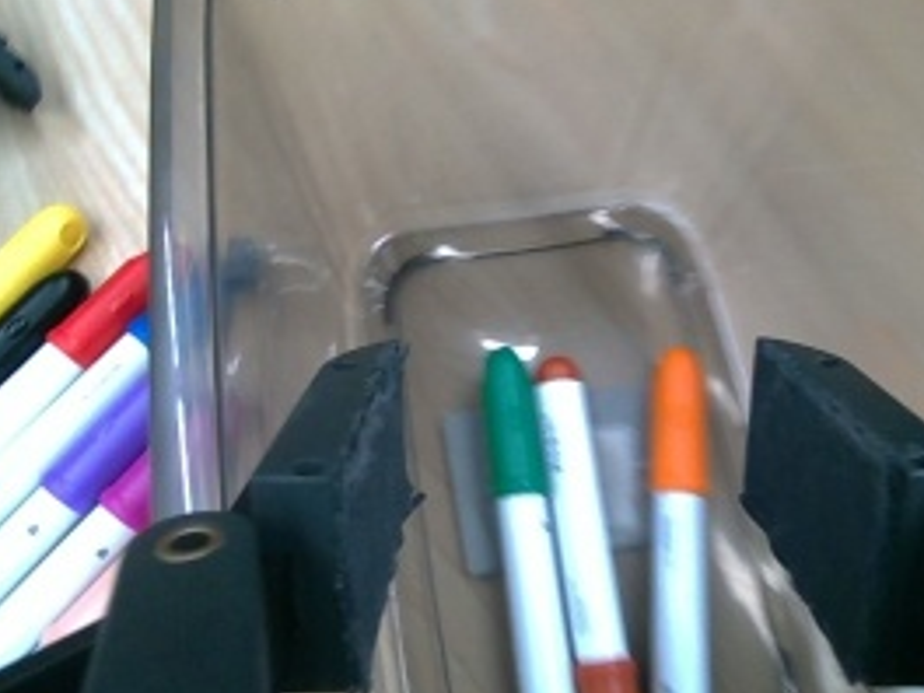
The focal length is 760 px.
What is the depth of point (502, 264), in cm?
26.7
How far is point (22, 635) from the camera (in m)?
0.202
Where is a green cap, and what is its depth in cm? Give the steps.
Position in the image: (512, 425)
Edges: (498, 352), (521, 490)
Apparent span = √((521 - 498)² + (490 - 352)²) = 140 px
Physical span ≈ 4.4 cm
Depth = focal length · physical span / apparent span = 760 · 4.4 / 140 = 23.9 cm
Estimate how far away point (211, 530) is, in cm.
6.9
